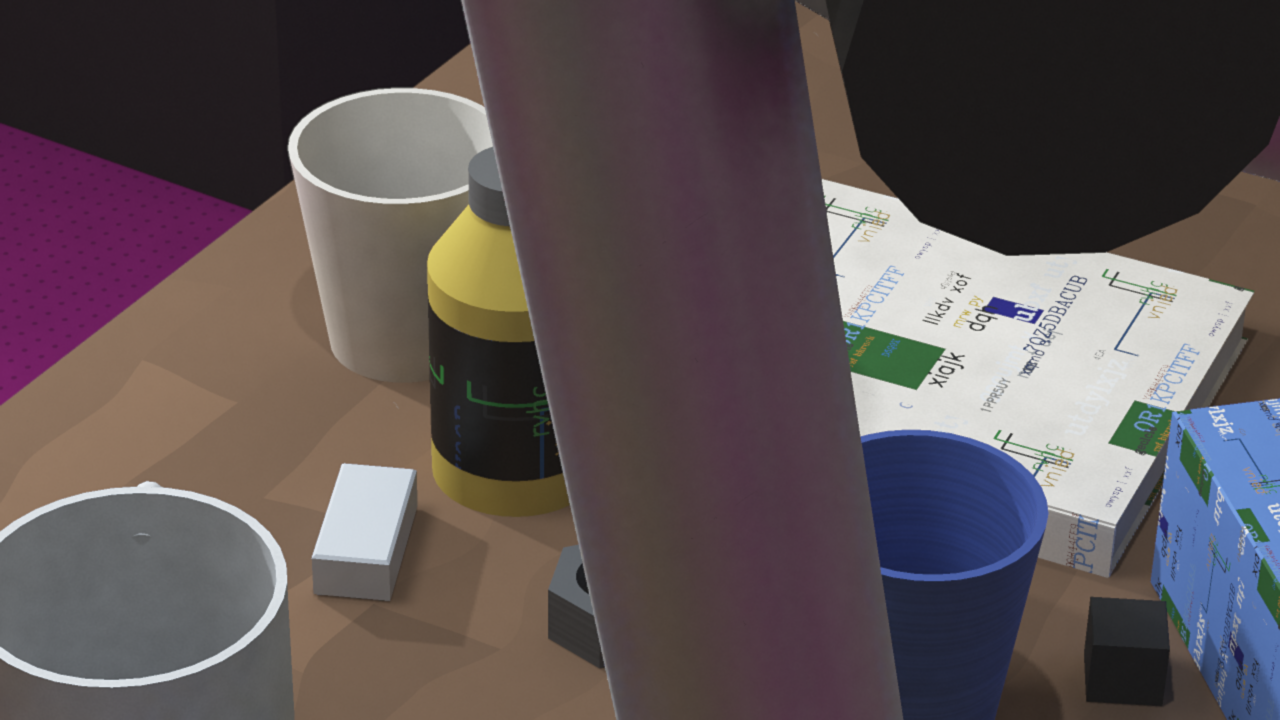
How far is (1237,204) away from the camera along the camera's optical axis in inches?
52.15

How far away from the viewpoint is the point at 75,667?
1.028m

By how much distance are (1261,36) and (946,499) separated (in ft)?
1.545

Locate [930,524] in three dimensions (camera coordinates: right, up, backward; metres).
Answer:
(0.089, -0.051, -1.056)

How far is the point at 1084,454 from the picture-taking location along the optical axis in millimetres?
1152

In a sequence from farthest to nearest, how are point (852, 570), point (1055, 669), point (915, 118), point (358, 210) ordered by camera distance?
point (358, 210), point (1055, 669), point (852, 570), point (915, 118)

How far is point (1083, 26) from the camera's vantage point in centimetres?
58.7

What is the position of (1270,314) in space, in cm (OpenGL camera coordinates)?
(23.2, 1.7, -126.2)

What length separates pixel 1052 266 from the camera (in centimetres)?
124.7

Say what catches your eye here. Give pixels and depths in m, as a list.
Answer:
- mug (143, 611): 1.025 m
- cup (380, 233): 1.171 m

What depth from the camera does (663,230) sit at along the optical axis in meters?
0.634

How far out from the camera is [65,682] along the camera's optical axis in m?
0.929

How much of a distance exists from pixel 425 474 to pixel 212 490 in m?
0.072

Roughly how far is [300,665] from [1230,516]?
29.5 cm

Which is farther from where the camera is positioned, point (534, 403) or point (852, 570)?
point (534, 403)

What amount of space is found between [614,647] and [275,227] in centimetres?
61.4

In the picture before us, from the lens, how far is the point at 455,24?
3.057m
